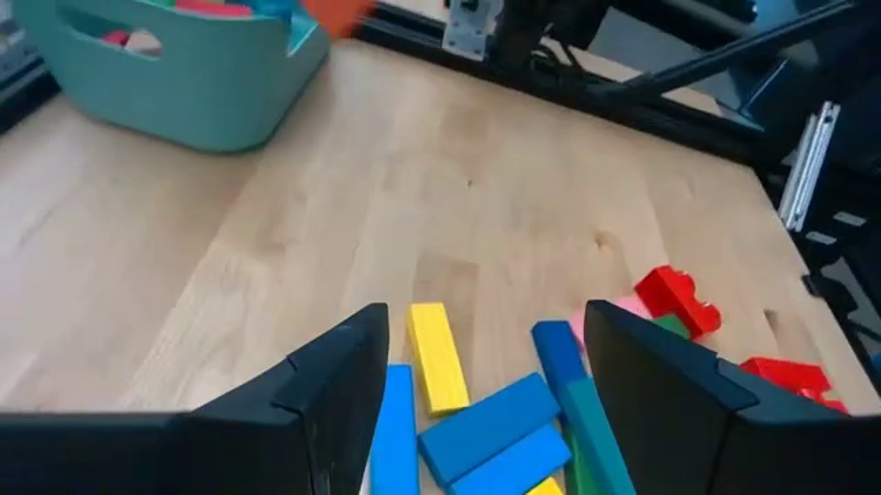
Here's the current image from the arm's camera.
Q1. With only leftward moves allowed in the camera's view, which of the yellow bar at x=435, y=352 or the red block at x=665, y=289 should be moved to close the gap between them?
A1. The red block

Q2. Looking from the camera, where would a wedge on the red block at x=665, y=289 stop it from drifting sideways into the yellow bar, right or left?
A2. Left

